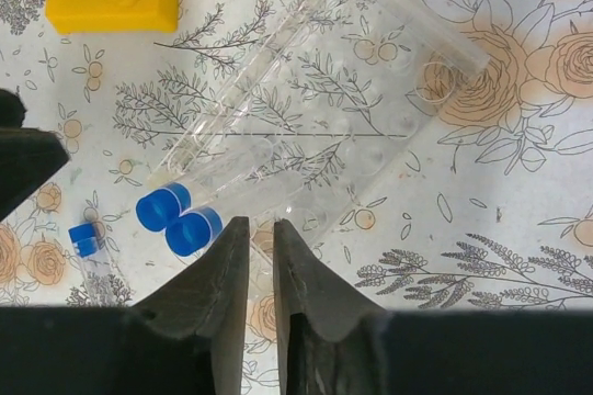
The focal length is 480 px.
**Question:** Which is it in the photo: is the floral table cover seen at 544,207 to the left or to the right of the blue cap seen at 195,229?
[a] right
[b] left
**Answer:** [a] right

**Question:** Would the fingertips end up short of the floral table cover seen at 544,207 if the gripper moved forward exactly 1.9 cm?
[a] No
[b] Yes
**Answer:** [b] Yes

